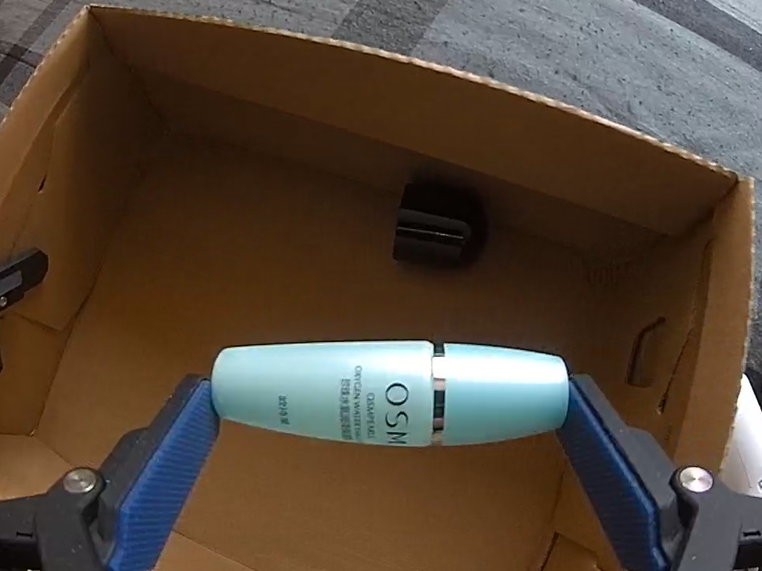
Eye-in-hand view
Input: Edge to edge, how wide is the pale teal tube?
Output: approx. 1.0 inches
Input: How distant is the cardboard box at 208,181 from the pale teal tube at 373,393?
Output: approx. 8.0 inches
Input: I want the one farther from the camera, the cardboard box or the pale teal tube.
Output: the cardboard box
